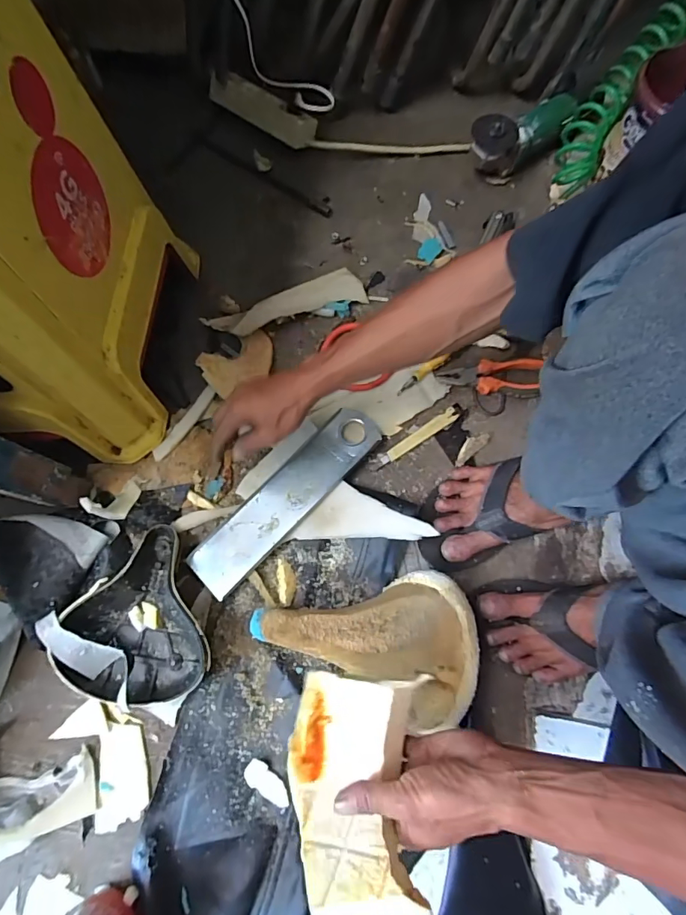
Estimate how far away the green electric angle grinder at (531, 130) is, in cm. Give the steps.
Opposite edges: (470, 136), (578, 102)
Real span ≈ 18.3 cm
Apparent span = √((578 - 470)² + (136 - 102)²) = 113 px
Focal length ≈ 460 px
Depth = focal length · real span / apparent span = 460 · 18.3 / 113 = 74.5 cm
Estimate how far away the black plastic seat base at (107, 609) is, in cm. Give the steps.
Opposite edges: (155, 526), (155, 704)
Real span ≈ 21.6 cm
Apparent span = 704 - 526 = 178 px
Depth = focal length · real span / apparent span = 460 · 21.6 / 178 = 55.8 cm
